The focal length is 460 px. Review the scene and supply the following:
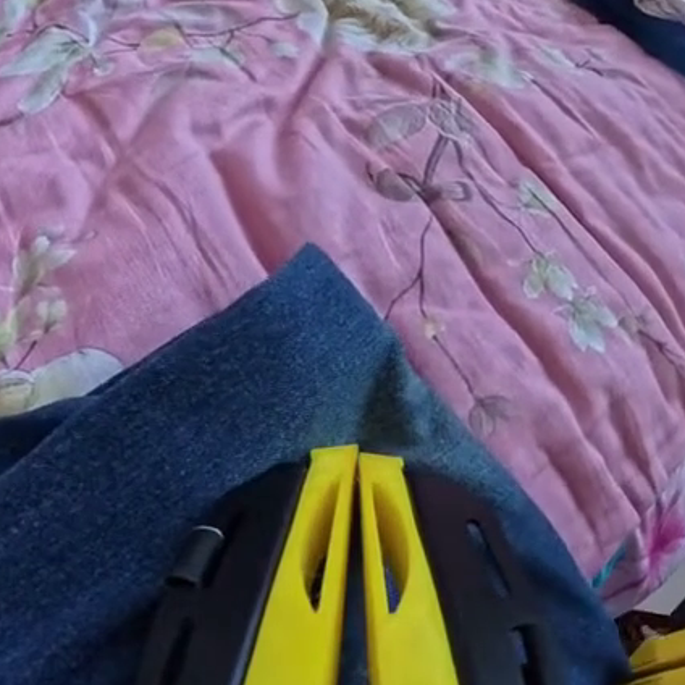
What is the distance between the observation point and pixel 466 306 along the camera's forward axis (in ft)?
0.950

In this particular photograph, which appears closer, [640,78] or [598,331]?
[598,331]

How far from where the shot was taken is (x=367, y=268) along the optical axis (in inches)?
11.24

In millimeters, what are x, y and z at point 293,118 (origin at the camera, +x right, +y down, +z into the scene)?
(-39, -179, 347)

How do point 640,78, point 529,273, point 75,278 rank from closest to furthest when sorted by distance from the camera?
point 75,278
point 529,273
point 640,78

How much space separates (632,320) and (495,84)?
0.262 meters

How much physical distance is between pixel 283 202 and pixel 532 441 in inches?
8.55

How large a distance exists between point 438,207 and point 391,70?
0.586ft

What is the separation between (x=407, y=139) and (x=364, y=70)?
0.107 metres

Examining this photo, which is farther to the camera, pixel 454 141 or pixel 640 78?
pixel 640 78

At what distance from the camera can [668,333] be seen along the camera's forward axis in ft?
1.037

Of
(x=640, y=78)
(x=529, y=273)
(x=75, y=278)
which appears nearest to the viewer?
(x=75, y=278)

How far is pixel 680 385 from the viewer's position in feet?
0.995

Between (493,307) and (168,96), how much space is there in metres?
0.302

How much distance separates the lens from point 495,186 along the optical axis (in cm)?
34.5

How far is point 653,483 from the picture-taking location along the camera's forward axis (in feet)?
0.885

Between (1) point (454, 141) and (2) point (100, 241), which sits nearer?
(2) point (100, 241)

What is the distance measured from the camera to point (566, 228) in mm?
341

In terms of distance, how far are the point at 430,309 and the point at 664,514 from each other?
0.250 metres

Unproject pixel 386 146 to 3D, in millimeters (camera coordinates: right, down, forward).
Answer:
(32, -153, 344)

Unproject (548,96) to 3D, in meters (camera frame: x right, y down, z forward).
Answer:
(0.201, -0.262, 0.414)

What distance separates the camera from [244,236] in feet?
0.912

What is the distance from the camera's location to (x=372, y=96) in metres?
0.375
